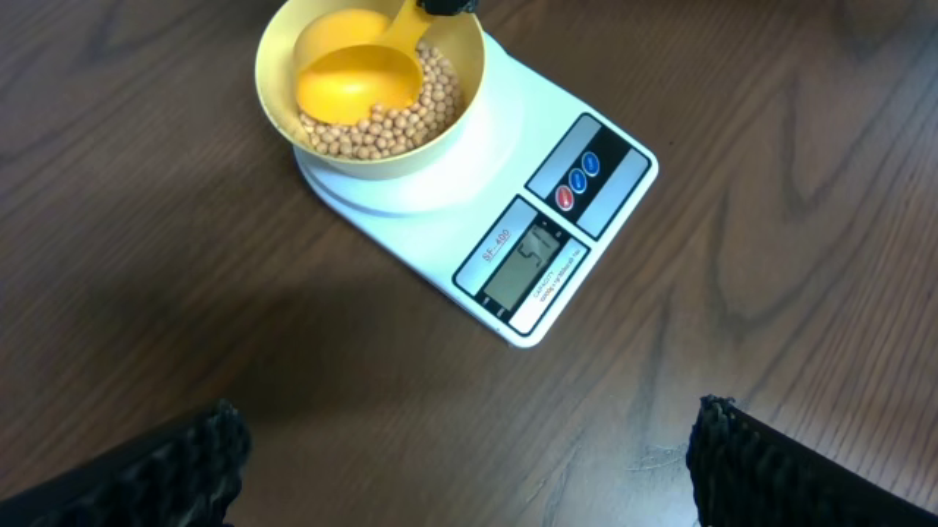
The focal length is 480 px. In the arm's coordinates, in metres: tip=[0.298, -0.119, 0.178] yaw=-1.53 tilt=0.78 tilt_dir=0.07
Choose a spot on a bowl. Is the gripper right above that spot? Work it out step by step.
Bowl: at (455, 34)
Spot straight below the gripper: (477, 427)
Offset right in the image: about -0.015 m
Offset up in the image: about 0.206 m
Image right, in the arm's axes = (cos(yaw), sin(yaw)) = (cos(-1.53), sin(-1.53)) = (0.041, -0.999)
Image up, in the arm's axes = (-sin(yaw), cos(yaw)) = (0.999, 0.041)
Move = offset right * image right + offset up * image up = -0.015 * (0.041, -0.999) + 0.206 * (0.999, 0.041) = (0.205, 0.023) m
New position = tip + move = (0.298, -0.119) + (0.205, 0.023) = (0.503, -0.096) m
Length of the move = sqrt(0.205^2 + 0.023^2) = 0.206 m
Lined up (within 0.02 m)? 0.206 >= 0.02, so no
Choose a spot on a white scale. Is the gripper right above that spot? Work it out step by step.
White scale: at (503, 229)
Spot straight below the gripper: (477, 427)
Offset right in the image: about 0.014 m
Offset up in the image: about 0.111 m
Image right, in the arm's axes = (cos(yaw), sin(yaw)) = (cos(-1.53), sin(-1.53)) = (0.041, -0.999)
Image up, in the arm's axes = (-sin(yaw), cos(yaw)) = (0.999, 0.041)
Move = offset right * image right + offset up * image up = 0.014 * (0.041, -0.999) + 0.111 * (0.999, 0.041) = (0.111, -0.009) m
New position = tip + move = (0.298, -0.119) + (0.111, -0.009) = (0.409, -0.128) m
Length of the move = sqrt(0.111^2 + (-0.009)^2) = 0.111 m
Lined up (within 0.02 m)? 0.111 >= 0.02, so no
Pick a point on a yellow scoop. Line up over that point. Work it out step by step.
Yellow scoop: at (356, 65)
Spot straight below the gripper: (477, 427)
Offset right in the image: about -0.063 m
Offset up in the image: about 0.175 m
Image right, in the arm's axes = (cos(yaw), sin(yaw)) = (cos(-1.53), sin(-1.53)) = (0.041, -0.999)
Image up, in the arm's axes = (-sin(yaw), cos(yaw)) = (0.999, 0.041)
Move = offset right * image right + offset up * image up = -0.063 * (0.041, -0.999) + 0.175 * (0.999, 0.041) = (0.172, 0.070) m
New position = tip + move = (0.298, -0.119) + (0.172, 0.070) = (0.470, -0.049) m
Length of the move = sqrt(0.172^2 + 0.070^2) = 0.186 m
Lined up before moving (within 0.02 m)? 0.186 >= 0.02, so no
